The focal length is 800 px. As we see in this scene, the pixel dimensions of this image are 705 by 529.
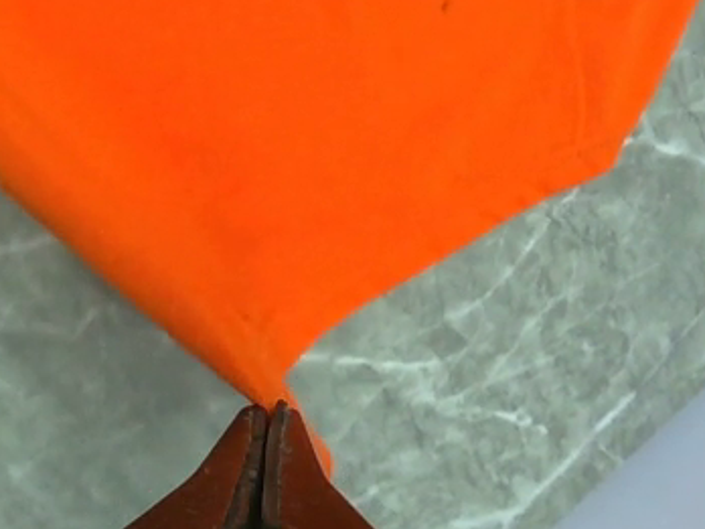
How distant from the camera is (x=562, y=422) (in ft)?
1.297

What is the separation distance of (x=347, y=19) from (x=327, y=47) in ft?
0.038

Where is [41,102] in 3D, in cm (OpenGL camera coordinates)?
(-8.5, 4.4, -21.5)

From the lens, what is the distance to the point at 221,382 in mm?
274

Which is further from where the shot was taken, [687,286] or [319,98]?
[687,286]

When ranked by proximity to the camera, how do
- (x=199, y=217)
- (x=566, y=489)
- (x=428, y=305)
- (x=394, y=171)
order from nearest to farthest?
(x=199, y=217), (x=394, y=171), (x=428, y=305), (x=566, y=489)

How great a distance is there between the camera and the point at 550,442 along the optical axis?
0.394 meters

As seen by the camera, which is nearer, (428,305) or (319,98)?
(319,98)

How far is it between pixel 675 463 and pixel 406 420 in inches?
7.92

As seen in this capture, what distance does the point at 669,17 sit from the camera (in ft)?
1.165

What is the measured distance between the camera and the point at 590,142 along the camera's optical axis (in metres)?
0.347

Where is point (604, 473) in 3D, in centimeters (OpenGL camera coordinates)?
(13.5, -11.3, -43.0)

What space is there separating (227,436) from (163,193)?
5.34 inches

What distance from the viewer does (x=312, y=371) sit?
0.974 feet

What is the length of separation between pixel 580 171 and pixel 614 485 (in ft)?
0.614

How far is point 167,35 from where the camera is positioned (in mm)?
230

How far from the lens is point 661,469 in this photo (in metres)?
0.446

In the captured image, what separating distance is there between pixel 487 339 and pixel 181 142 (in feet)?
0.547

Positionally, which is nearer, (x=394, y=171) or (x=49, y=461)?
(x=49, y=461)

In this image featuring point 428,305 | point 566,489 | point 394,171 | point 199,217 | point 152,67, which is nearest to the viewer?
point 152,67

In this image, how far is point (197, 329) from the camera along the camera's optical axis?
0.857ft

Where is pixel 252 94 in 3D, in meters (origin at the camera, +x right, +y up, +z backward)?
(-0.031, 0.052, -0.250)

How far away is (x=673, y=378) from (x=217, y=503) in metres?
0.400
